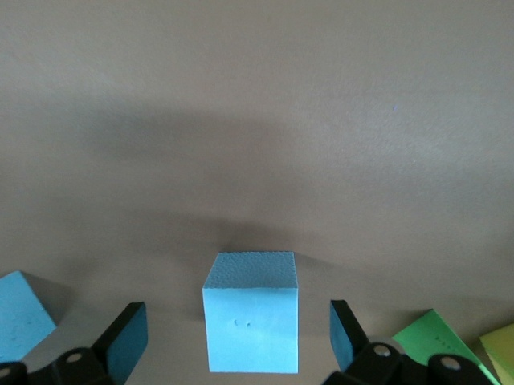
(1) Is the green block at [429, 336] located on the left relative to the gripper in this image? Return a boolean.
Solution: False
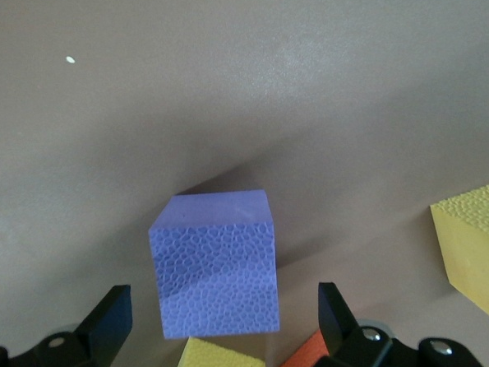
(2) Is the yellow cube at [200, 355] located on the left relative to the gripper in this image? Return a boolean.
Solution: True
